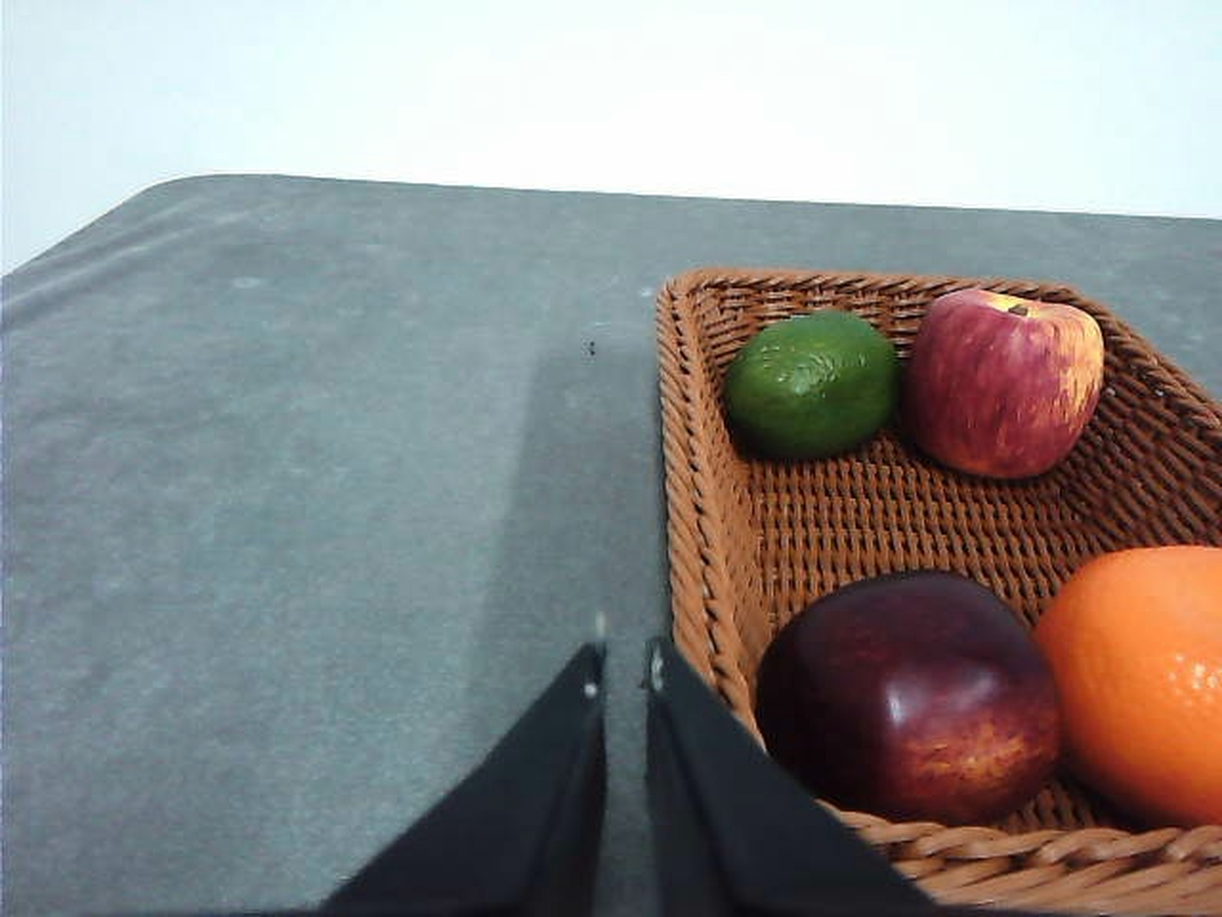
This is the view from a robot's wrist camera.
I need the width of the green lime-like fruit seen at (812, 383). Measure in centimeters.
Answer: 7.2 cm wide.
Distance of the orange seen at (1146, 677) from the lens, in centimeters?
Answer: Maybe 20.1 cm.
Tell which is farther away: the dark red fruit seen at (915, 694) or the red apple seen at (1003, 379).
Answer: I'd go with the red apple.
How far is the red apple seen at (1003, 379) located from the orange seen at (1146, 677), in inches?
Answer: Best guess: 5.6 in.
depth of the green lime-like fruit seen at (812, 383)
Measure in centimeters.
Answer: I'd estimate 33.0 cm.
